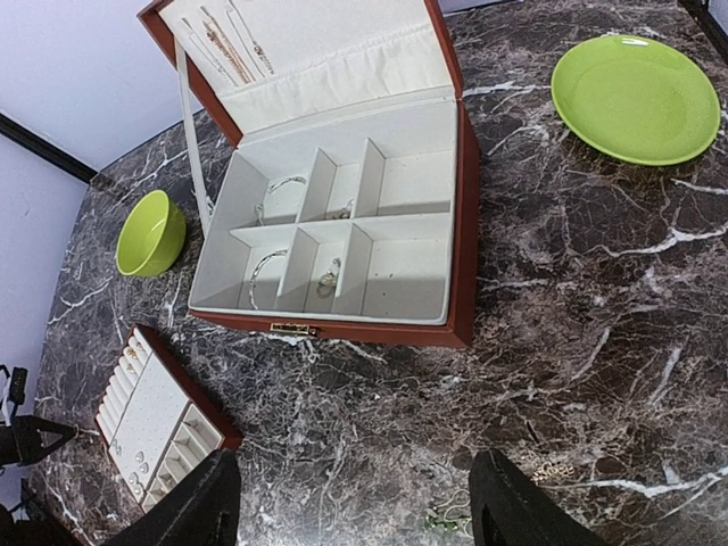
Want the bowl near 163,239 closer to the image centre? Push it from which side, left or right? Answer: left
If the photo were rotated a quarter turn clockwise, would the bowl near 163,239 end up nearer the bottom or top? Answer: top
